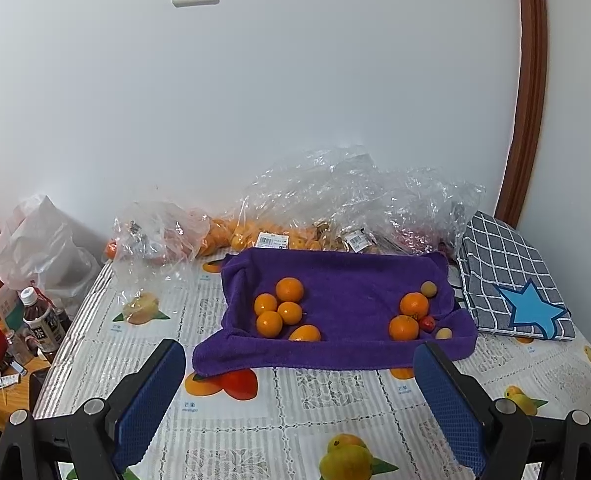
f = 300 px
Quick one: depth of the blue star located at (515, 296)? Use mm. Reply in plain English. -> The camera sees the blue star located at (515, 296) at a depth of 442mm.
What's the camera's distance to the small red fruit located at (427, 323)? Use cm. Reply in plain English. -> The distance from the camera to the small red fruit located at (427, 323) is 38.9cm.
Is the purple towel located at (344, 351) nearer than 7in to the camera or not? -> No
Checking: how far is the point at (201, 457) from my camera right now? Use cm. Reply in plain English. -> Measured from the camera, the point at (201, 457) is 22.7cm away.
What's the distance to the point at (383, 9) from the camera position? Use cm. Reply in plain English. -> Looking through the camera, the point at (383, 9) is about 48.1cm away.
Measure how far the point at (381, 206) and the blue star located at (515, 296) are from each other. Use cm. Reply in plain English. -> The point at (381, 206) and the blue star located at (515, 296) sit about 32.1cm from each other.
